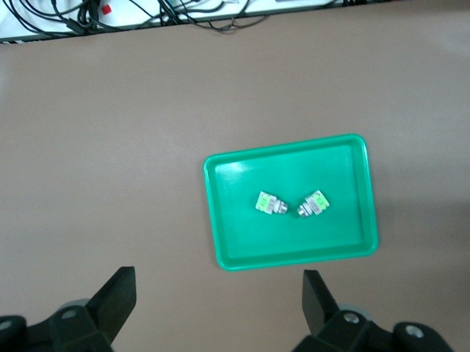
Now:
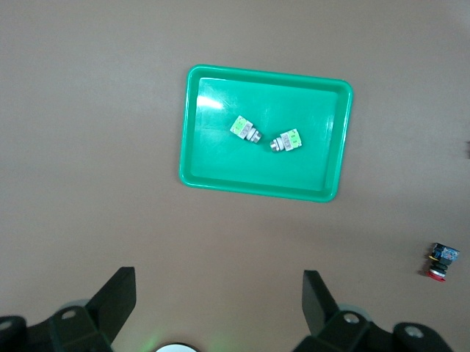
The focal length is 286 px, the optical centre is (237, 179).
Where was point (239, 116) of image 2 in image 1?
[261, 193]
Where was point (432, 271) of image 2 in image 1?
out of view
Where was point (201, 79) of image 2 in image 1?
[216, 167]
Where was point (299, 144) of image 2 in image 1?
[327, 204]
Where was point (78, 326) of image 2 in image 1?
on the gripper
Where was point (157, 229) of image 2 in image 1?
[208, 319]
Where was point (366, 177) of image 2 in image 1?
[405, 218]
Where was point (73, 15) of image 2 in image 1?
[91, 141]
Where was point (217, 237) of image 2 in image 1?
[270, 314]
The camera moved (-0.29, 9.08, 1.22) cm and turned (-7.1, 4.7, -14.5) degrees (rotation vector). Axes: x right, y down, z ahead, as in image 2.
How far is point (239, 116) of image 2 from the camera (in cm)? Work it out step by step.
Same point in image 1: (261, 193)
Lens distortion: small
Corrected for the turn = (261, 193) rotated by (7.1, -4.7, 14.5) degrees = (238, 160)
Parallax in y = 160 - 116 = 44 px
Pixels from centre = 160 - 179 = -19 px
Depth = (focal length * move down - pixels from centre * move ahead) / parallax = (286 * 9.08 - (-19) * 1.22) / 44 = (2596.88 - (-23.18)) / 44 = 2620.06 / 44 = 59.5 cm
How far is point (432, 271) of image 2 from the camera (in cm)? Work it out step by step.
Same point in image 1: out of view, so can't triangulate
Depth by eye ~ 62.6 cm
